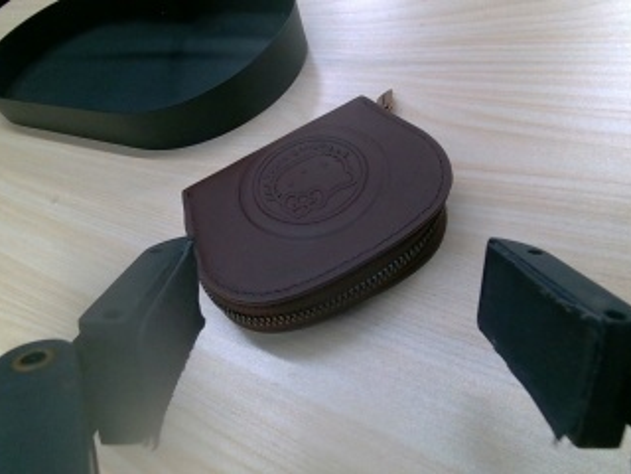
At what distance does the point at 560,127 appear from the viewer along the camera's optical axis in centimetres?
19.4

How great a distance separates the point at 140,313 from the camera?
2.76 inches

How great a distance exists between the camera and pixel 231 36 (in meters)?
0.315

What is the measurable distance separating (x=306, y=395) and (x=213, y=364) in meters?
0.041

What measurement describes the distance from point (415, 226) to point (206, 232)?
8.1cm

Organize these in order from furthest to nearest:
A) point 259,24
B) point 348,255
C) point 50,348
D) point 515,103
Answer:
point 259,24
point 515,103
point 348,255
point 50,348

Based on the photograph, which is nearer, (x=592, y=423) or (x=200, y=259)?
(x=592, y=423)

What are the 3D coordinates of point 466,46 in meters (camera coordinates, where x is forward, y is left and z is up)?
(0.244, -0.085, 0.108)

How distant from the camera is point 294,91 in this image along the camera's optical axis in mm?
261

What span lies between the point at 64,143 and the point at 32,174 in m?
0.031

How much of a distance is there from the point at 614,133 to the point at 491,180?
0.055 meters

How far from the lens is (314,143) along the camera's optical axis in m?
0.188

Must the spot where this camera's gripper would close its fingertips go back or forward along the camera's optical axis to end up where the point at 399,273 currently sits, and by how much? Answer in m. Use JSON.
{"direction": "forward", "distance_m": 0.050}

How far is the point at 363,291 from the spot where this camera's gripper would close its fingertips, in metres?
0.049

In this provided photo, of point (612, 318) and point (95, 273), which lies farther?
point (95, 273)

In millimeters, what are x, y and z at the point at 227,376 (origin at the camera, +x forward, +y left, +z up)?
(163, 34, -53)

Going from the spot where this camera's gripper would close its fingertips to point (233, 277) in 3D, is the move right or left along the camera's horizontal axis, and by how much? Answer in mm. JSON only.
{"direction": "left", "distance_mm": 35}

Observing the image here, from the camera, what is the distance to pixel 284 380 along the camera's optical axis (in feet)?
0.515

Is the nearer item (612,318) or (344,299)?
(612,318)

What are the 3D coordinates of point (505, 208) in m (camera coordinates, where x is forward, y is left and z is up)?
(0.177, -0.077, 0.012)

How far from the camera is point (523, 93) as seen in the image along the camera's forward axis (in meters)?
0.211

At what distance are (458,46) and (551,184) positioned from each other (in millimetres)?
111

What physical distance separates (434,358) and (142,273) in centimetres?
10.6

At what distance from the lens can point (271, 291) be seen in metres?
0.147

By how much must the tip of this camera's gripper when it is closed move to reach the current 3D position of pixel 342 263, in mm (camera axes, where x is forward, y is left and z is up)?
(36, -4, -3)

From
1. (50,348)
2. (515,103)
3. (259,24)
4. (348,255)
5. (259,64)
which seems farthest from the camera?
(259,24)

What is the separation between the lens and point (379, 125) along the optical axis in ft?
0.602
